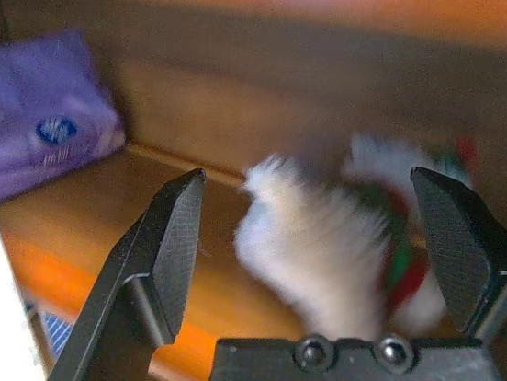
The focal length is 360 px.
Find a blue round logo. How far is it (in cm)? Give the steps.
Location: (47, 137)
Opposite edges: (55, 117), (58, 144)
Size in pixels = √((58 − 55)² + (144 − 117)²) = 27 px
Real size ≈ 2.1 cm
Distance = focal length × real size / size in pixels = 360 × 2.1 / 27 = 28.0 cm
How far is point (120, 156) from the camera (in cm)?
33.8
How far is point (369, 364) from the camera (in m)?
0.061
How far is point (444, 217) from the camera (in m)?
0.094
